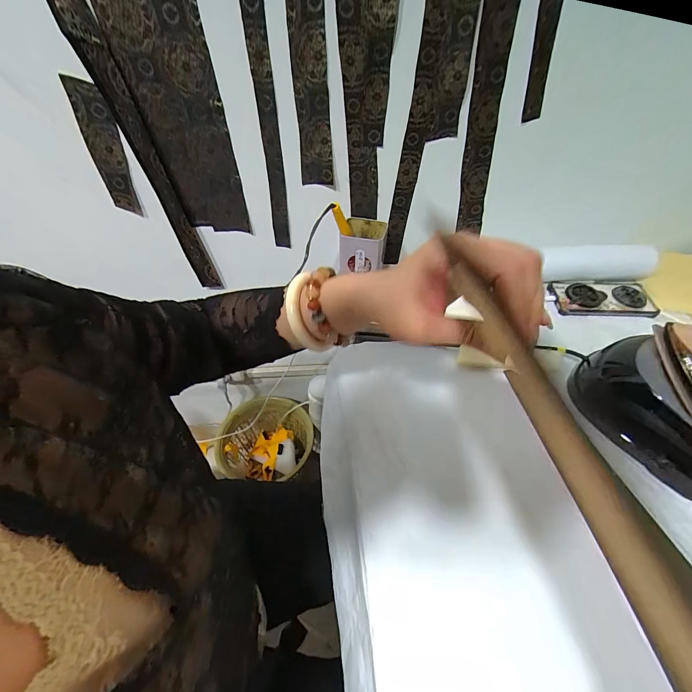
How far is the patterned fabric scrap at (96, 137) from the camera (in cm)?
48.9
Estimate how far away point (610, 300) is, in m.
0.591
